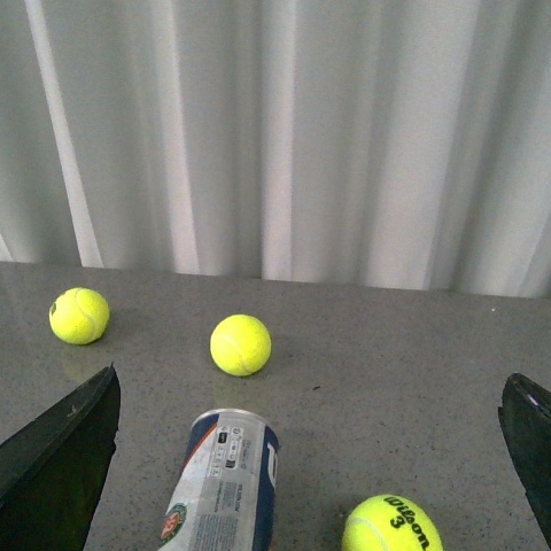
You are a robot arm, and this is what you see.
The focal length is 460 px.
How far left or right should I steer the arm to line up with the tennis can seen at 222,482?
left: 1.5 in
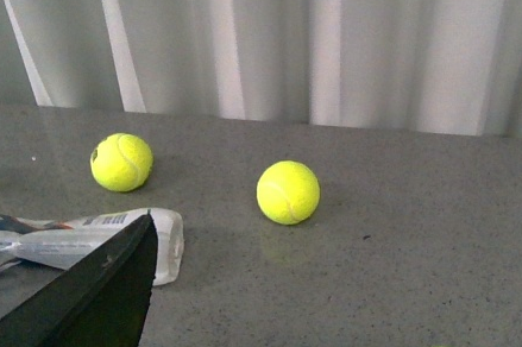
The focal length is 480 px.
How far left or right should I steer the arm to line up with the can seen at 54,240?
left: 8.9 in
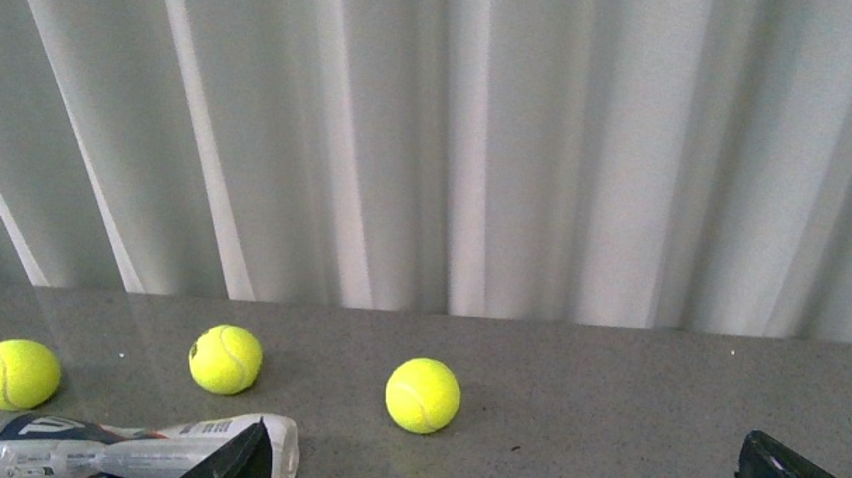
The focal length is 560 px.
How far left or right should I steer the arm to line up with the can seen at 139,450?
left: 9.1 in
